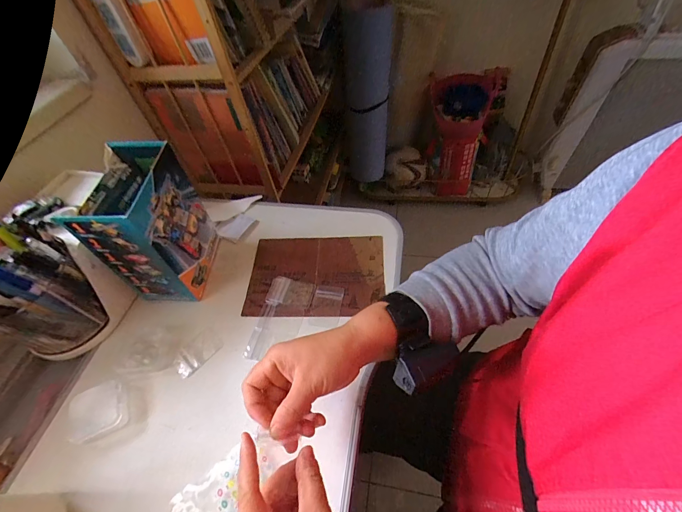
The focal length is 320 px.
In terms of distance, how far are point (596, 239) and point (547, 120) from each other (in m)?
1.248

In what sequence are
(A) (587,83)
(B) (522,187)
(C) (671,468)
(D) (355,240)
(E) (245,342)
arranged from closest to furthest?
1. (C) (671,468)
2. (E) (245,342)
3. (D) (355,240)
4. (A) (587,83)
5. (B) (522,187)

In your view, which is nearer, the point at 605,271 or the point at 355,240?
the point at 605,271

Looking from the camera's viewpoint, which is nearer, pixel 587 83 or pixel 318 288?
pixel 318 288

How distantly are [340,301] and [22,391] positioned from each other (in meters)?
0.433

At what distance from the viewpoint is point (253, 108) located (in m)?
0.682

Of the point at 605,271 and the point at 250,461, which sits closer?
the point at 605,271

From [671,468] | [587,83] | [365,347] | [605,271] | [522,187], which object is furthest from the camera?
[522,187]

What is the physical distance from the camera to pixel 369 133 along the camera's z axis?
1.271 meters

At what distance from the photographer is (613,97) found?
1036 millimetres

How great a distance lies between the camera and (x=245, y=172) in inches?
29.17

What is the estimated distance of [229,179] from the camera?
0.762 metres

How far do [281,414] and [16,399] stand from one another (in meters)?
0.399

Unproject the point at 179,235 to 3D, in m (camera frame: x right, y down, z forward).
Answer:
(-0.200, -0.026, 0.394)

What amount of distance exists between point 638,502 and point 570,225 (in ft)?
0.604

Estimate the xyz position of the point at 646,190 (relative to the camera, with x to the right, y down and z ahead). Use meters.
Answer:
(0.197, -0.042, 0.205)

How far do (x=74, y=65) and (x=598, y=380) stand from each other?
2.548 ft

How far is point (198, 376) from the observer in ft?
1.273

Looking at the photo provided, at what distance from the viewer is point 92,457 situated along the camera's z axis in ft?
1.130

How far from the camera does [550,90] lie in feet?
3.386

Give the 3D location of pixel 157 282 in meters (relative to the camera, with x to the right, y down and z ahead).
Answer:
(-0.237, 0.035, 0.409)

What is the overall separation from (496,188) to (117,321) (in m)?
1.567

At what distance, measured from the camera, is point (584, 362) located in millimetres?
208
